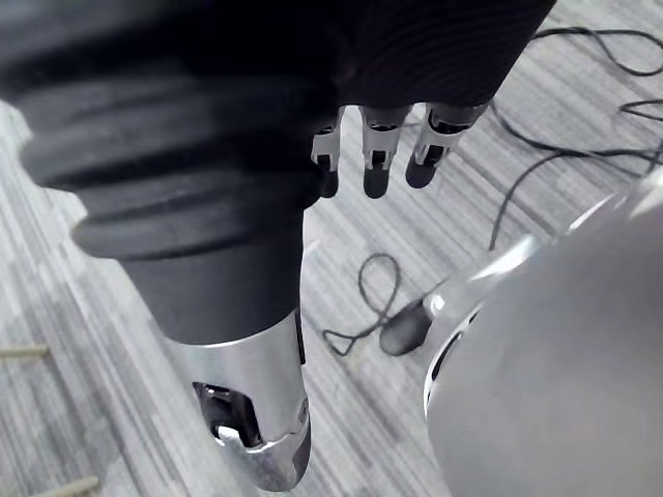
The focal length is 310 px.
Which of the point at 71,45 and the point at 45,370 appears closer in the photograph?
the point at 71,45

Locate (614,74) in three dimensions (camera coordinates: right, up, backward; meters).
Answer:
(0.539, 0.345, -0.570)

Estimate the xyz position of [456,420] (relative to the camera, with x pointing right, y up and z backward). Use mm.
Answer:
(63, -76, -150)

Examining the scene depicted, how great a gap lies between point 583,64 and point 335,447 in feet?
2.813

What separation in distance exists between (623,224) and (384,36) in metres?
0.127

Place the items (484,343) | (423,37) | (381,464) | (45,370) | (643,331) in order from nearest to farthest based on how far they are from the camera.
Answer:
(423,37) < (643,331) < (484,343) < (381,464) < (45,370)

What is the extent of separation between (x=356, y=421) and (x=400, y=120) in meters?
0.560

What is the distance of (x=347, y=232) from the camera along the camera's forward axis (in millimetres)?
663

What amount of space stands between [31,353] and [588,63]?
1.399 metres

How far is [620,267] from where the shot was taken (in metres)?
0.116

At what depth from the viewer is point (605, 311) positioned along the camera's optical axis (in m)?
0.114

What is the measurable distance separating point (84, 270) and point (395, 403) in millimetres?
863

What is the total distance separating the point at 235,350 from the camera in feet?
0.197

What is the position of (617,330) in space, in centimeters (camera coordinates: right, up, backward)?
(10.3, -2.5, -10.9)

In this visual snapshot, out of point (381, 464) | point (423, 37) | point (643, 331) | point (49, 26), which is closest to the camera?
point (49, 26)

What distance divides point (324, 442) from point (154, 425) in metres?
0.382

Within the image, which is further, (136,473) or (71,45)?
(136,473)

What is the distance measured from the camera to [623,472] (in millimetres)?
96

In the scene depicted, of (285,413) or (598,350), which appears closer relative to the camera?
(285,413)

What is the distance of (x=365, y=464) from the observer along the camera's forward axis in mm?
549

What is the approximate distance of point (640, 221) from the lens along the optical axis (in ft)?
0.387

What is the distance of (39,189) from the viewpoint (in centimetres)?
99.4

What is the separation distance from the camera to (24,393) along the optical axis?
0.807 meters
